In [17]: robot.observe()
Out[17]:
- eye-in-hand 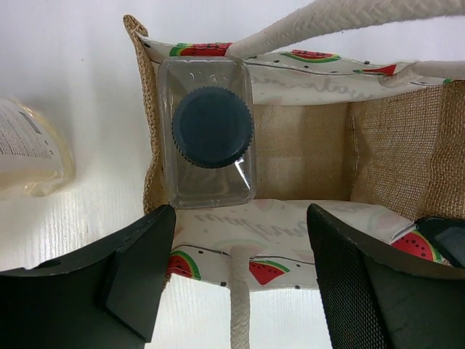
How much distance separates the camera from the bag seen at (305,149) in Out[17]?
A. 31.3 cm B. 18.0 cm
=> A.
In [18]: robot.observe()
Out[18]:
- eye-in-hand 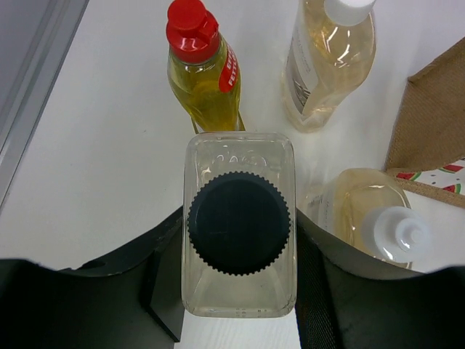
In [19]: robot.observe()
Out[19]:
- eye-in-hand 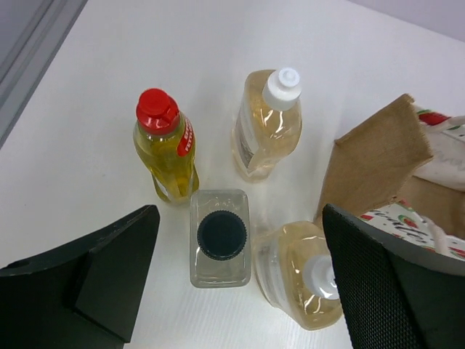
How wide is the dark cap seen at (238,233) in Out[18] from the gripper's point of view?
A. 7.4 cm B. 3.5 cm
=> B.
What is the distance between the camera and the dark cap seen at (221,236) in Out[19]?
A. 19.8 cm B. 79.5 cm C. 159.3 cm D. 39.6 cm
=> A.
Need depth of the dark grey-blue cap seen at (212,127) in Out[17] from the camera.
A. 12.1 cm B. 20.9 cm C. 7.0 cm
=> A.
